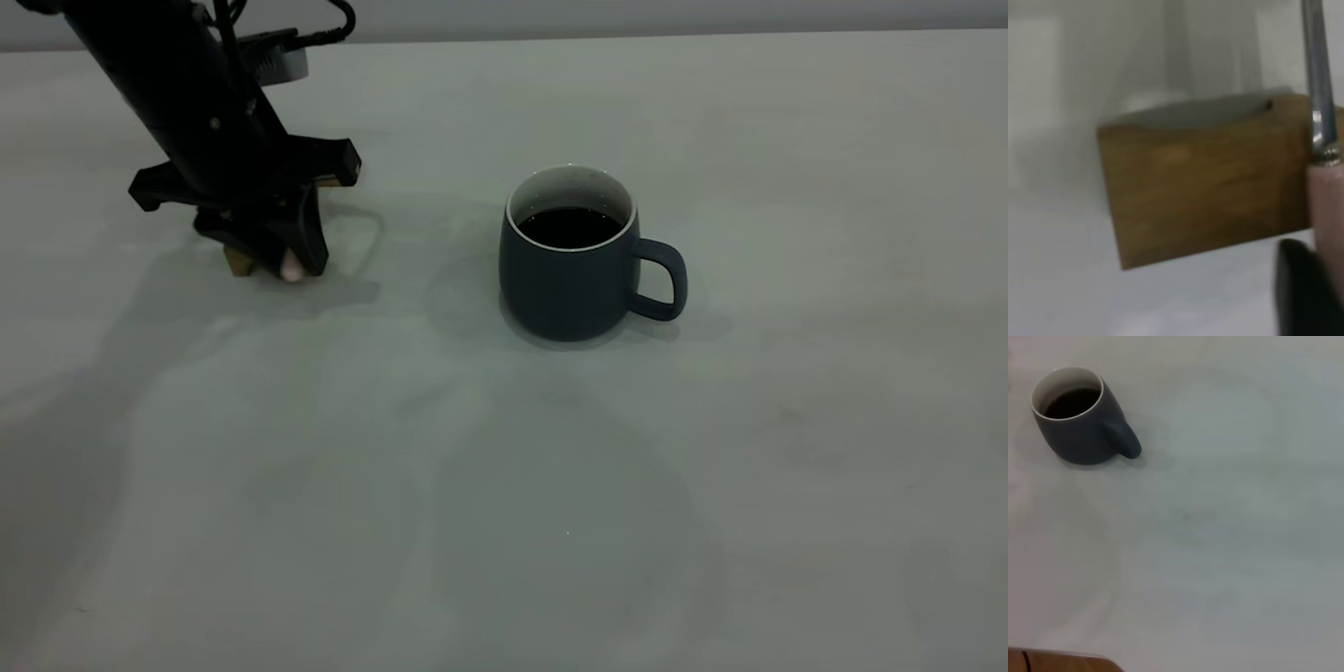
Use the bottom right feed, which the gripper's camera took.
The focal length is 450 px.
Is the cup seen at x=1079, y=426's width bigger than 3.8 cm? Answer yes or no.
yes

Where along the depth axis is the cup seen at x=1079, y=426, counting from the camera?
50.3 cm from the camera.

